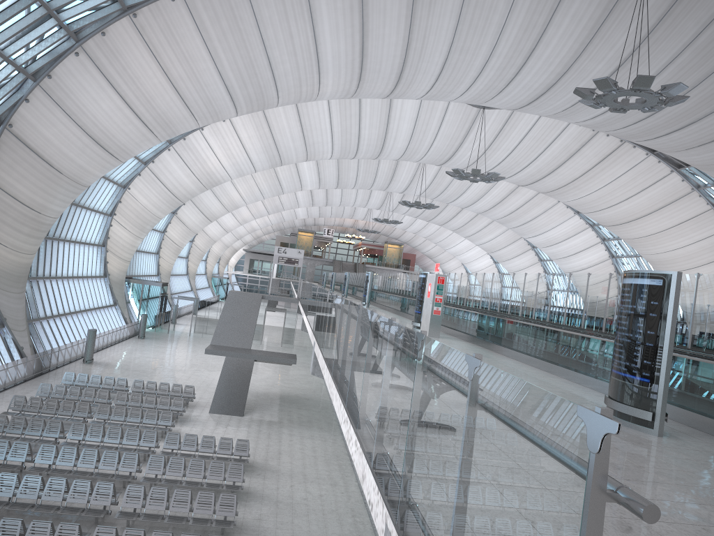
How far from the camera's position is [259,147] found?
148 ft

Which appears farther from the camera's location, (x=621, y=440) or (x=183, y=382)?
(x=183, y=382)

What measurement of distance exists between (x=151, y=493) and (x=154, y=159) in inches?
1260

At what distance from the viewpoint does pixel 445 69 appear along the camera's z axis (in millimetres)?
29352

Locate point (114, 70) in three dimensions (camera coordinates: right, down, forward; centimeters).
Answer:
(-982, -799, 2499)

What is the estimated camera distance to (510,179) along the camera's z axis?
5201 centimetres

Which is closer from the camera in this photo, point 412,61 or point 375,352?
point 375,352

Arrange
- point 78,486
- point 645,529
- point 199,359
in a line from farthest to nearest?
point 199,359 > point 78,486 > point 645,529

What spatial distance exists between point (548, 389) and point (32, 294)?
2982 centimetres

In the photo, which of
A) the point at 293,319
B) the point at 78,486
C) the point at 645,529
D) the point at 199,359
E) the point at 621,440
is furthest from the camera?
the point at 293,319

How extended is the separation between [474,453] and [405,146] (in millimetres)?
46588

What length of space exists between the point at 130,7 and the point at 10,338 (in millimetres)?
15871

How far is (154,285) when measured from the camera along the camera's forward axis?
5097cm

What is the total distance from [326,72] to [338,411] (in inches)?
960

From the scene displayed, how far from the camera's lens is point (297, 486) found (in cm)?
1838

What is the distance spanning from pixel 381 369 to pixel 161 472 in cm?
1419

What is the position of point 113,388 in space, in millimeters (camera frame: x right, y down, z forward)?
(-10520, 5192, 26692)

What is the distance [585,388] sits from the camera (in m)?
10.5

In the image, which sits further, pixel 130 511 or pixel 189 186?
pixel 189 186

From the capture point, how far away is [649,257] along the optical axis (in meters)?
53.5

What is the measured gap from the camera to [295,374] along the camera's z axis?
128 feet

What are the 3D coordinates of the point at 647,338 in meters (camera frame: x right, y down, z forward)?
(3.39, 0.82, 7.22)

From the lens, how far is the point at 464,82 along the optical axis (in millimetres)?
30799
